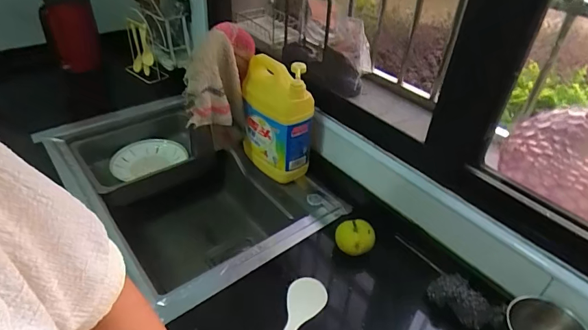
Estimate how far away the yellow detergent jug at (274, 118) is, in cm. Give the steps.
Edges: (276, 60), (278, 182)
True size ≈ 27.9 cm
Apparent size = √((278 - 276)² + (182 - 60)²) = 122 px
Focal length ≈ 400 px
Distance = focal length · true size / apparent size = 400 · 27.9 / 122 = 91.5 cm
